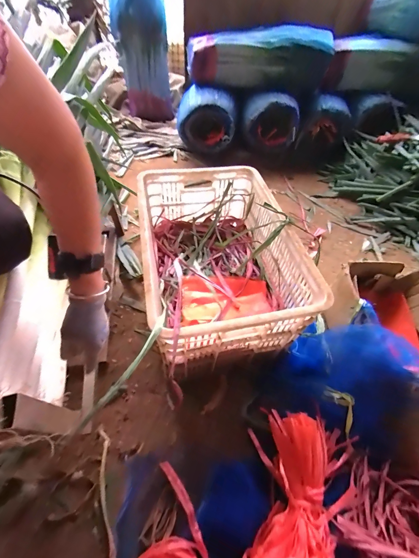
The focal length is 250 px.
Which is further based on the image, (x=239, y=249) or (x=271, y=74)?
(x=271, y=74)

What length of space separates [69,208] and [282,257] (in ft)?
1.59

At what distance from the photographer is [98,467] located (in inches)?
21.25

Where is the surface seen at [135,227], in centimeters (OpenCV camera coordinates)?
(-29.5, -20.7, 99.4)

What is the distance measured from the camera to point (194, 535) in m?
0.46

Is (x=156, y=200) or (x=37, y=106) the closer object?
(x=37, y=106)

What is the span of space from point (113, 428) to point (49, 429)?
0.919 feet

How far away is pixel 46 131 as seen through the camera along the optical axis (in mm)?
259

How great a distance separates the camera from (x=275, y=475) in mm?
519

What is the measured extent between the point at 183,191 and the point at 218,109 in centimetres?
66.5

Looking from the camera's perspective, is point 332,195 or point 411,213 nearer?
point 411,213

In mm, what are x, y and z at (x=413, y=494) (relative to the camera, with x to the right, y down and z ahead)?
(426, 451, 518)

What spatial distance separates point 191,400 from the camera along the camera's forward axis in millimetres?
619

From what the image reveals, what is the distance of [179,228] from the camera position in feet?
2.73

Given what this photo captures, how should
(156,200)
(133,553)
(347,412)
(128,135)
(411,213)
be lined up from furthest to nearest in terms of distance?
(128,135), (411,213), (156,200), (347,412), (133,553)

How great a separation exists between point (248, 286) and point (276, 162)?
0.85 metres

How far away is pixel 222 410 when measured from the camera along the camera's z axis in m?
0.61

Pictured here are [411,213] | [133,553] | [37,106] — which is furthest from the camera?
[411,213]

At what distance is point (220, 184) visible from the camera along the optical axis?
0.77 meters

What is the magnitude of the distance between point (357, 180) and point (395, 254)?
387 millimetres

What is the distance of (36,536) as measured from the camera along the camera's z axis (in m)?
0.46

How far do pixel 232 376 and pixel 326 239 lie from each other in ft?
2.31

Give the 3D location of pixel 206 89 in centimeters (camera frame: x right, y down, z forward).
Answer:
(-1.3, -88.9, 116.4)
